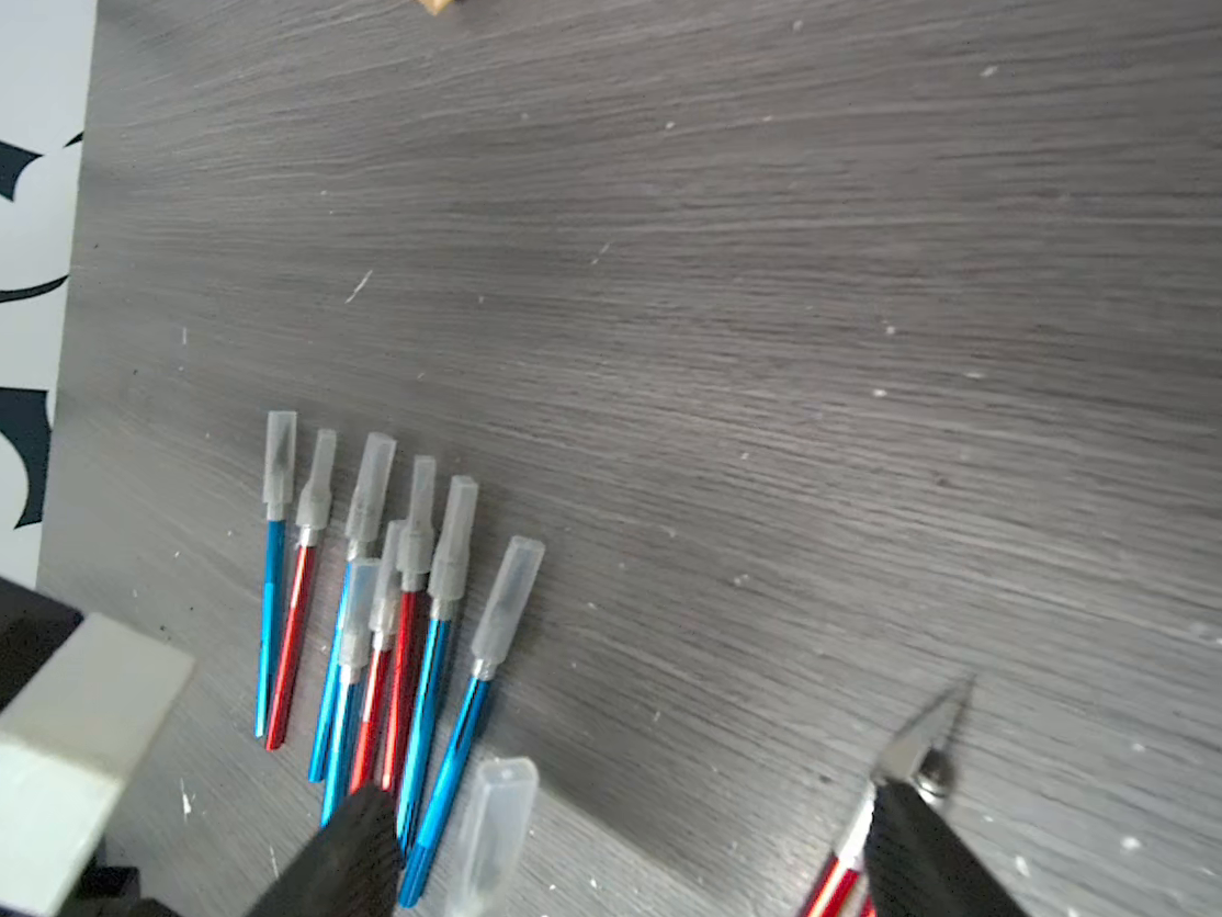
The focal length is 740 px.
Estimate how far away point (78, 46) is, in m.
0.60
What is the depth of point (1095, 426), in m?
0.15
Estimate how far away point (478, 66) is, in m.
0.28
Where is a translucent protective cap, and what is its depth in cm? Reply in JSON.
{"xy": [523, 554], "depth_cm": 24.9}
